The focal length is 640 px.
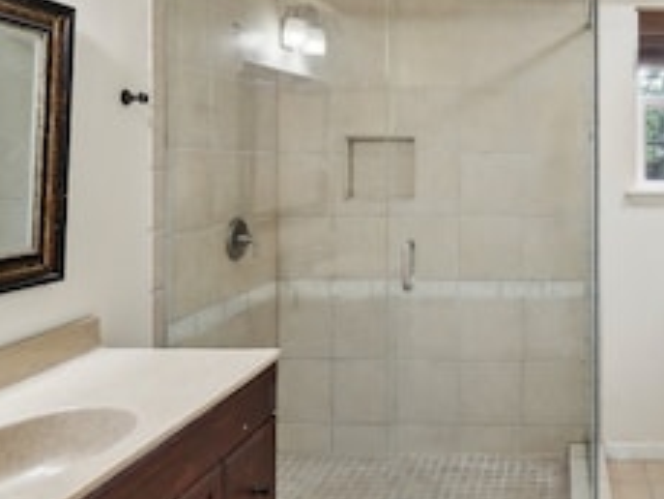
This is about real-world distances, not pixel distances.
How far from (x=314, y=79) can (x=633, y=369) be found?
1.86m

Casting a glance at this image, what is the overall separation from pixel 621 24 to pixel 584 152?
696 mm

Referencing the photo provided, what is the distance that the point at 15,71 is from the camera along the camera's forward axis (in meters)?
1.88

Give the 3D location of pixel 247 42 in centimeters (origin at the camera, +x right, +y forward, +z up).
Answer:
(-28, 265, 82)

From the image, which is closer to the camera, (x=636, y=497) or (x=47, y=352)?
(x=47, y=352)

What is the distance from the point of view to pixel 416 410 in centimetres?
282

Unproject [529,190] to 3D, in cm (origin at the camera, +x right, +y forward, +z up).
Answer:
(81, 252, 24)

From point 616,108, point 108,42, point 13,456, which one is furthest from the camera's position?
point 616,108

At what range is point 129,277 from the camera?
2345mm

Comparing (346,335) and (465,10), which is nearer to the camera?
(465,10)

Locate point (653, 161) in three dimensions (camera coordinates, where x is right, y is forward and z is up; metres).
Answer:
(1.47, 2.63, 0.40)

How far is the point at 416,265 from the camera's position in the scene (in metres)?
2.69

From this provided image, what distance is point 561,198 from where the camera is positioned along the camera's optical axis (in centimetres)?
248

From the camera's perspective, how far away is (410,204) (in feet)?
8.72

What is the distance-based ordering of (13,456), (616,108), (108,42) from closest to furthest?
(13,456), (108,42), (616,108)

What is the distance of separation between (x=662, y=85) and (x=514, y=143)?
2.68 feet

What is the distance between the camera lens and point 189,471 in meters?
1.66

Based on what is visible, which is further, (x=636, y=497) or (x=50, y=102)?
(x=636, y=497)

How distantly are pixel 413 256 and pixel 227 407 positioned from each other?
1117 millimetres

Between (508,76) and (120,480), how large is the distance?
1834 mm

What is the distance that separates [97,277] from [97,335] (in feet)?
0.54

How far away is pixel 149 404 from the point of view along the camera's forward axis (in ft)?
5.58

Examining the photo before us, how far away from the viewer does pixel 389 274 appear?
8.96 ft
